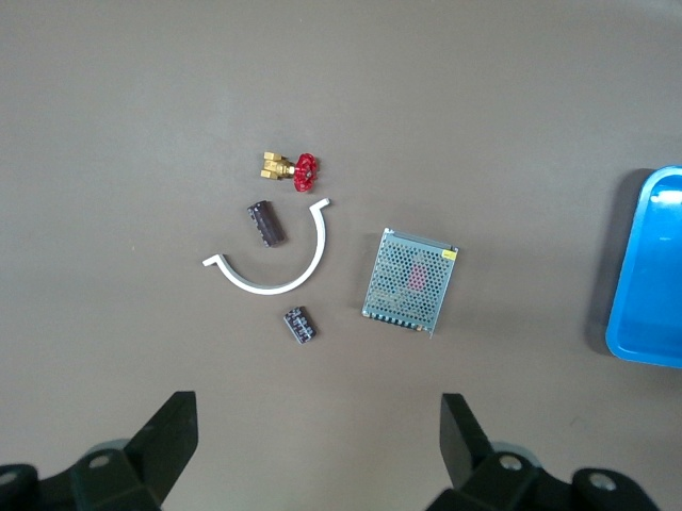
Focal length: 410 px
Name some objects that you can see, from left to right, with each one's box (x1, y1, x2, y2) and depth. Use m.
white curved plastic strip: [202, 198, 330, 295], 0.582 m
black terminal block: [247, 200, 286, 247], 0.566 m
brass valve: [261, 152, 318, 192], 0.555 m
black terminal block: [283, 307, 316, 344], 0.590 m
blue plastic tray: [606, 166, 682, 368], 0.582 m

